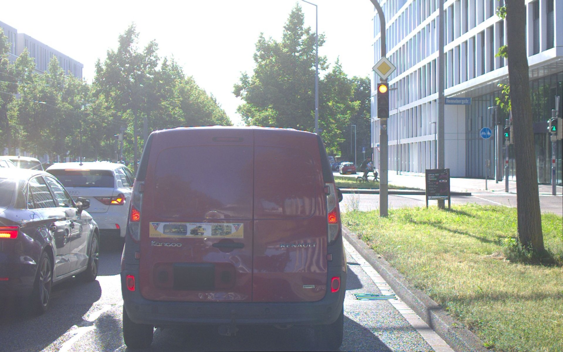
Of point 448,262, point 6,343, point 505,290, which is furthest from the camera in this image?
point 448,262

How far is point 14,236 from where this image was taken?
29.9ft

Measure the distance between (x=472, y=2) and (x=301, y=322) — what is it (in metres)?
68.2

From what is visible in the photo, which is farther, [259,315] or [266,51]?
[266,51]

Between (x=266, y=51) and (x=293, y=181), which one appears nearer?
(x=293, y=181)

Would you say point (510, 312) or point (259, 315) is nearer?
point (259, 315)

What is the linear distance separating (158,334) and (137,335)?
49cm

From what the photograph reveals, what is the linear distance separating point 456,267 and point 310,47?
2229 inches

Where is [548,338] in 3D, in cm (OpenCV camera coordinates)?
(210, 128, 782)

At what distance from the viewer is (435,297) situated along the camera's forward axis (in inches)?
411

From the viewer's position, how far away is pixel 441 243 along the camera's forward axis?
16.6m

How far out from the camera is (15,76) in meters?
76.7

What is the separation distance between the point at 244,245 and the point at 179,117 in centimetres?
6997

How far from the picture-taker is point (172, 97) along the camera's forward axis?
225 feet

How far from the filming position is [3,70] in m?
69.7

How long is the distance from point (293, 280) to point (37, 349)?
7.09 feet

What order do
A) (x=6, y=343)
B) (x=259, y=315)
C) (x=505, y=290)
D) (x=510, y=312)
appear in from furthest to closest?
(x=505, y=290) > (x=510, y=312) > (x=6, y=343) > (x=259, y=315)

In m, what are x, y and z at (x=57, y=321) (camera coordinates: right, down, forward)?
(-2.07, 1.38, 9.39)

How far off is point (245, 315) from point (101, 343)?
1.51 meters

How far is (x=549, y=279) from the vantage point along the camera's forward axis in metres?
11.8

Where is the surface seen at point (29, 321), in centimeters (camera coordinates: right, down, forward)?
(-233, 138, 934)

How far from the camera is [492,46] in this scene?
221 ft

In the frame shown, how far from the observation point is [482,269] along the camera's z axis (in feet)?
41.2
